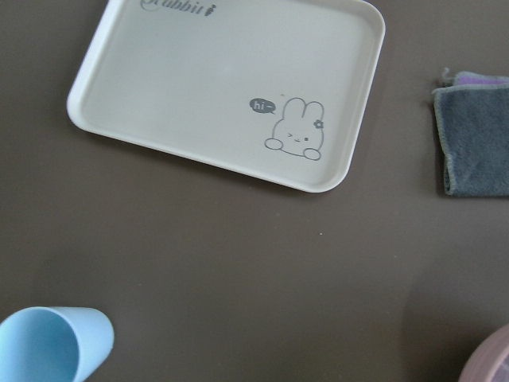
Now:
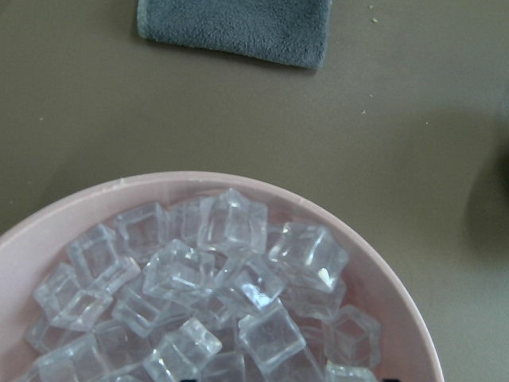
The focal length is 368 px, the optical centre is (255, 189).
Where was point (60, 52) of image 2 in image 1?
[395, 211]
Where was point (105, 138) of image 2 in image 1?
[436, 264]
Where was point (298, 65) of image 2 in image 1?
out of view
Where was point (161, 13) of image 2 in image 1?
[463, 180]
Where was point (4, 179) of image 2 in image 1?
[380, 298]
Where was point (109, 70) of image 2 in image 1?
[428, 218]
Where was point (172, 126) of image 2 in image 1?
[476, 250]
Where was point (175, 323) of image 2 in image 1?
out of view
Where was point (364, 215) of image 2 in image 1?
out of view
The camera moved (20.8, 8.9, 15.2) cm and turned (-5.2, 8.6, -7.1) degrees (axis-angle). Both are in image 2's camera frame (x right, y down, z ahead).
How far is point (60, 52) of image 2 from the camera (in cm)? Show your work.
In image 1: (395, 211)
Lens distortion: small
With the camera's turn undone = (395, 211) rotated by (5.2, -8.6, 7.1) degrees = (333, 190)
Parallax in x = 333 - 60 = 273 px
Pixels from centre = 333 - 255 = 78 px
Depth = (focal length * move right - pixels from centre * move ahead) / parallax = (368 * 20.8 - 78 * 15.2) / 273 = (7654.4 - 1185.6) / 273 = 6468.8 / 273 = 23.7 cm
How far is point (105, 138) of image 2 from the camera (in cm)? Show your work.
In image 1: (436, 264)
Lens distortion: small
With the camera's turn undone = (436, 264) rotated by (5.2, -8.6, 7.1) degrees = (362, 243)
Parallax in x = 362 - 105 = 257 px
Pixels from centre = 362 - 255 = 107 px
Depth = (focal length * move right - pixels from centre * move ahead) / parallax = (368 * 20.8 - 107 * 15.2) / 257 = (7654.4 - 1626.4) / 257 = 6028 / 257 = 23.5 cm
